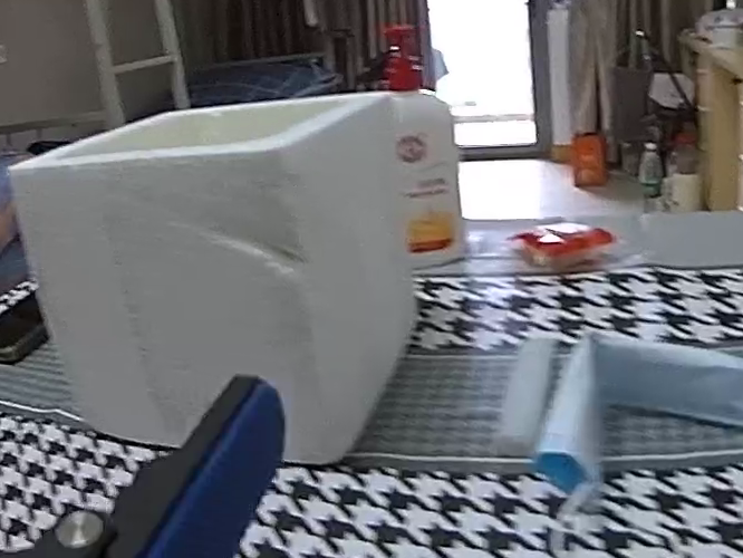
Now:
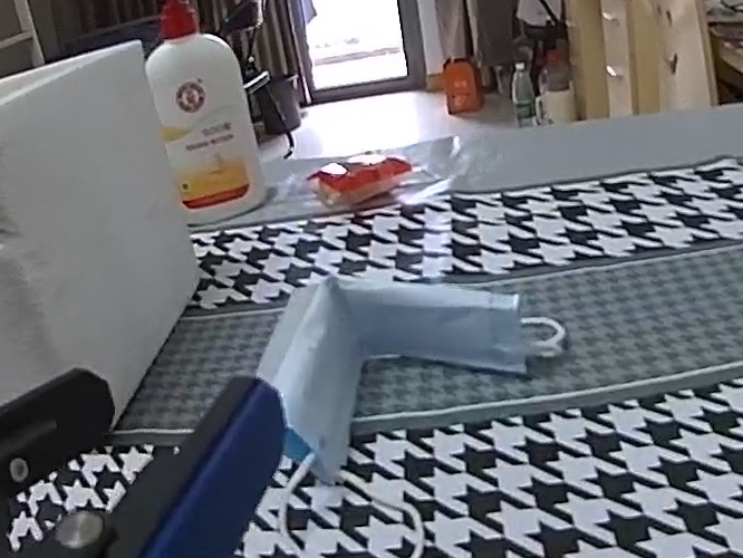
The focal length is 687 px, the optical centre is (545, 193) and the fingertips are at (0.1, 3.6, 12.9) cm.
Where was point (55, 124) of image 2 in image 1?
[338, 161]
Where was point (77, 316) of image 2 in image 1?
[338, 343]
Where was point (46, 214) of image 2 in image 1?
[324, 244]
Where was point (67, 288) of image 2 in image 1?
[328, 316]
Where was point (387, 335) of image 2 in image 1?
[632, 387]
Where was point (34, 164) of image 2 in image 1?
[321, 196]
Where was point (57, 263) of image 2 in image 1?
[324, 292]
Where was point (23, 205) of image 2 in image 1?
[311, 234]
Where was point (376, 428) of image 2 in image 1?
[623, 466]
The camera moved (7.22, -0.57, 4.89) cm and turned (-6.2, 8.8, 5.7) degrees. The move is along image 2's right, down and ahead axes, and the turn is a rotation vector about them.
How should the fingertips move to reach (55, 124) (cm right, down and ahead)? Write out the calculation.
In image 1: (338, 161)
Lens distortion: too large to triangulate
Estimated depth ~ 25.5 cm
Right of the camera ~ -22.5 cm
Down from the camera ~ -3.2 cm
Offset = (right, down, depth) - fingertips = (-22.5, -3.2, 25.5) - (0.1, 3.6, 12.9) = (-22.6, -6.8, 12.6) cm
Between the fingers? no
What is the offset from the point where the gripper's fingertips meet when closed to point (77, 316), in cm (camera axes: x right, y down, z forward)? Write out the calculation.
In image 1: (338, 343)
Lens distortion: too large to triangulate
Estimated depth ~ 25.7 cm
Right of the camera ~ -21.4 cm
Down from the camera ~ 5.6 cm
Offset = (right, down, depth) - fingertips = (-21.4, 5.6, 25.7) - (0.1, 3.6, 12.9) = (-21.5, 2.0, 12.8) cm
Between the fingers? no
